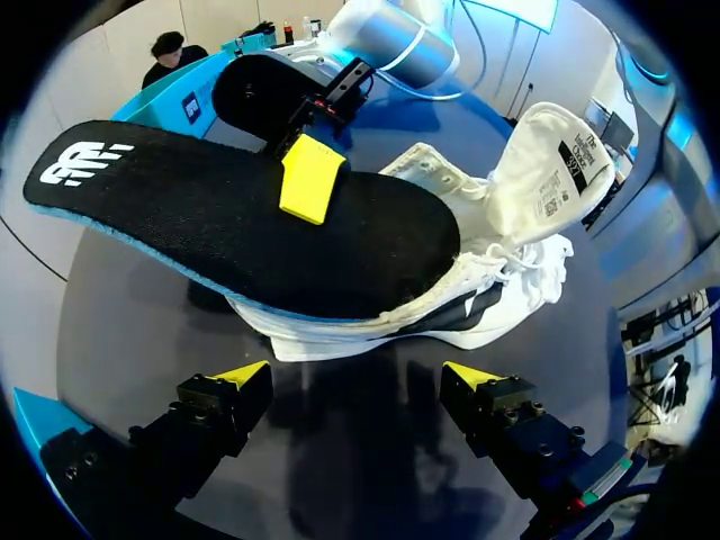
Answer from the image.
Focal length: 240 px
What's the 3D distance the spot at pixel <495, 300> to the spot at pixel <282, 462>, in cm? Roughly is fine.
20 cm

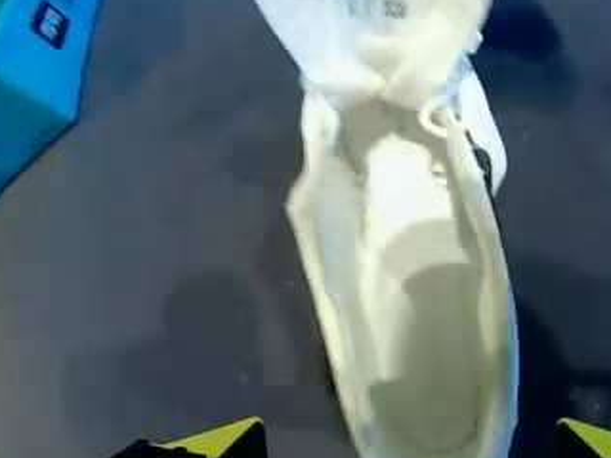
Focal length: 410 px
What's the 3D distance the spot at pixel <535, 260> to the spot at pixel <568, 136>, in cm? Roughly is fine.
9 cm

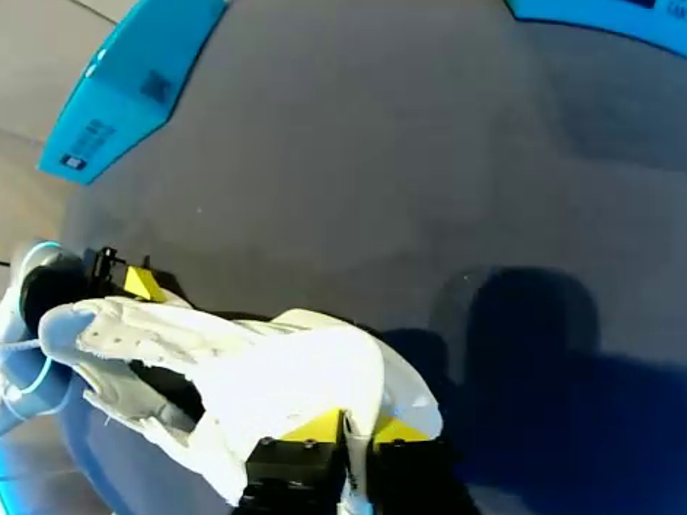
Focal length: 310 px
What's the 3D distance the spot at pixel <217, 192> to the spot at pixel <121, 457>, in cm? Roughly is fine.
38 cm

